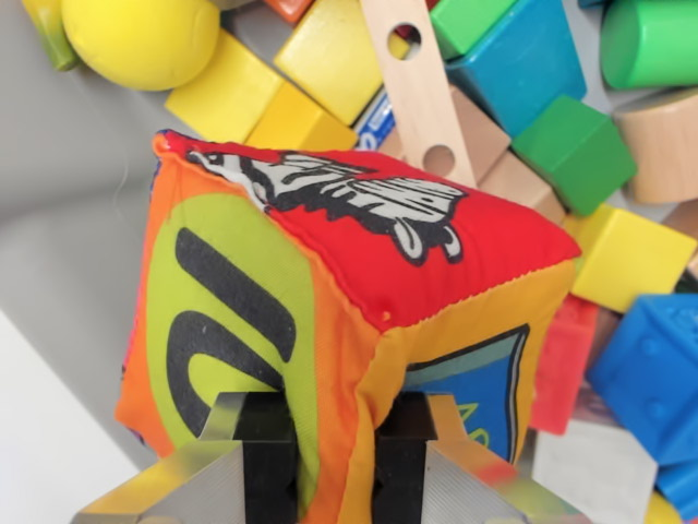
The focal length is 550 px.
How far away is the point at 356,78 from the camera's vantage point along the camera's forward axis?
255 millimetres

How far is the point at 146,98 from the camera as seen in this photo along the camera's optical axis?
269 millimetres

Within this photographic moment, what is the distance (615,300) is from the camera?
0.882ft

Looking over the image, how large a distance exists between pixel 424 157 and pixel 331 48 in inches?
2.57

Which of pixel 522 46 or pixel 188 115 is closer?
pixel 522 46

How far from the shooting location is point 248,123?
0.259 metres

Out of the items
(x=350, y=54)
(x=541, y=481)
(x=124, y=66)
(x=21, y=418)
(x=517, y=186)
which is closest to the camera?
(x=124, y=66)

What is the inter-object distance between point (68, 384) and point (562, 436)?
0.238 m

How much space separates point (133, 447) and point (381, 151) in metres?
0.185

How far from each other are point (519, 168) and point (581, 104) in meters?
0.039

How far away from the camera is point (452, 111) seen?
23.4 centimetres

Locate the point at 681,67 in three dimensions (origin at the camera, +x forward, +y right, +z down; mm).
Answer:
(244, 142, -86)

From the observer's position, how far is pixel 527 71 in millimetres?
241

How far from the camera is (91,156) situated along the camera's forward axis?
0.825 feet

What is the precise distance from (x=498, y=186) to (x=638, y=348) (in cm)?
10.0

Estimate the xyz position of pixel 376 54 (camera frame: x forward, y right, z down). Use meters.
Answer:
(0.230, 0.008, -0.087)

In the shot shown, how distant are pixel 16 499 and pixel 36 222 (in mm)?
209

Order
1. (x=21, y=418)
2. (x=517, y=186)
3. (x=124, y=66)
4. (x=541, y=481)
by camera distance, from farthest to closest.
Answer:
(x=21, y=418) → (x=541, y=481) → (x=517, y=186) → (x=124, y=66)

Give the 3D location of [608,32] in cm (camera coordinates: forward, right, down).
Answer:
(26.8, 12.1, -11.1)

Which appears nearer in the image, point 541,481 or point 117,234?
point 117,234

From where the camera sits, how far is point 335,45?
249 mm

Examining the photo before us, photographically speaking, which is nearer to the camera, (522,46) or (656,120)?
(522,46)

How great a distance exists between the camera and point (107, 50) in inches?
8.39
